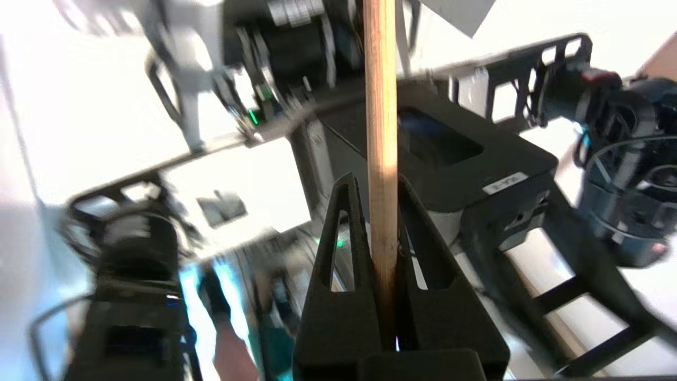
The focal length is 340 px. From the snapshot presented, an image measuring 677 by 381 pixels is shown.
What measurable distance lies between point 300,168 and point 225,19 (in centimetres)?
35.5

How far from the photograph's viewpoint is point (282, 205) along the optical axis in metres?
0.469

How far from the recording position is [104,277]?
0.333 metres

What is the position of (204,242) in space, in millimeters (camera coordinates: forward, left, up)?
(459, 177, -63)

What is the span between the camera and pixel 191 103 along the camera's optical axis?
0.697 meters

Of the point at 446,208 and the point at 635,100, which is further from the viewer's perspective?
the point at 635,100

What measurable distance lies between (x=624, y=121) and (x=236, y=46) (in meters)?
0.621

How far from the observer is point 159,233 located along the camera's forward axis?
1.244 ft

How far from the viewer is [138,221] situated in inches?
14.93

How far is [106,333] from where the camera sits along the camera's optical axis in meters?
0.298

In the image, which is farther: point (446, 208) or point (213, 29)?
point (213, 29)

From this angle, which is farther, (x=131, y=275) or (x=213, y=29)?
(x=213, y=29)

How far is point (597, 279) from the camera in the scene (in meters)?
0.264

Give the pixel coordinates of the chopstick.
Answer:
(381, 105)

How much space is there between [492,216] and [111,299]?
342 millimetres

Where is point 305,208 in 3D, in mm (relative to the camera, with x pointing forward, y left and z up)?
(483, 45, -18)

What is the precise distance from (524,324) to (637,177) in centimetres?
28.9

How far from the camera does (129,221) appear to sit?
1.246ft
